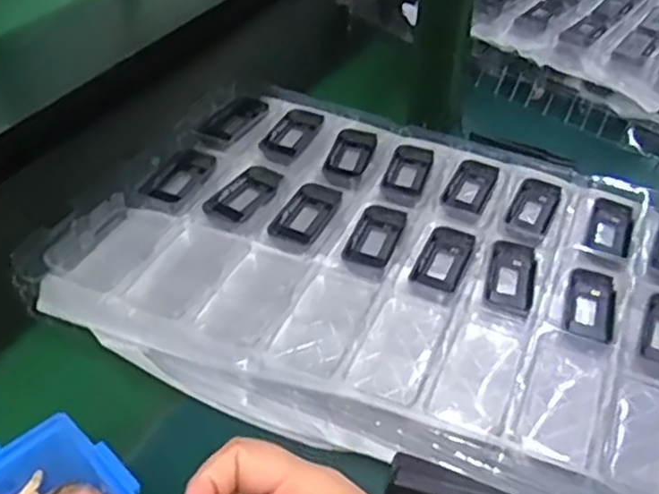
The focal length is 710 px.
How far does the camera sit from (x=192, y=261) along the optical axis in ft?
1.817

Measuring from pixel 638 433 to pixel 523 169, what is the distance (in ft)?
0.870

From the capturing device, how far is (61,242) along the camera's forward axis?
0.549 meters

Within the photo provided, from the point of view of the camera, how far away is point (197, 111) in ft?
2.217

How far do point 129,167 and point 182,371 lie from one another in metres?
0.224

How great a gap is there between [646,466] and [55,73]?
0.915 metres

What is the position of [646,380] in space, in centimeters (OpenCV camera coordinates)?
(22.1, 9.4, 47.4)

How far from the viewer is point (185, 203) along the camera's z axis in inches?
23.44

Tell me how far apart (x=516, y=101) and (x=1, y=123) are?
2.134 feet

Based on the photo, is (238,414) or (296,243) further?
(296,243)

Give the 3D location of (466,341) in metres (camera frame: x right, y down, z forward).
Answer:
(0.099, 0.068, 0.502)

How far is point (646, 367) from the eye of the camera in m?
0.479

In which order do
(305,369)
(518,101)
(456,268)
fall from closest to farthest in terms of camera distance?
(305,369) → (456,268) → (518,101)

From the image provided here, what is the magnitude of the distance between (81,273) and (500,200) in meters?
0.340

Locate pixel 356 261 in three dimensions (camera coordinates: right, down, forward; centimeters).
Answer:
(2.2, 1.1, 54.9)

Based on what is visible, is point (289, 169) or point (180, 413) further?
point (289, 169)

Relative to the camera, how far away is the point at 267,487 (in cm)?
32.8

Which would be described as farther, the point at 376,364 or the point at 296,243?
the point at 296,243

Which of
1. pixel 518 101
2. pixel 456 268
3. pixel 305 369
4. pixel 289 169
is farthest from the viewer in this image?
pixel 518 101

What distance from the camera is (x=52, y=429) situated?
0.426 metres

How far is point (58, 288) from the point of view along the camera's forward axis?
53.0cm

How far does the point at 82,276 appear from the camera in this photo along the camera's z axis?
529mm

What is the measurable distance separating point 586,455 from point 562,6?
59.8 centimetres
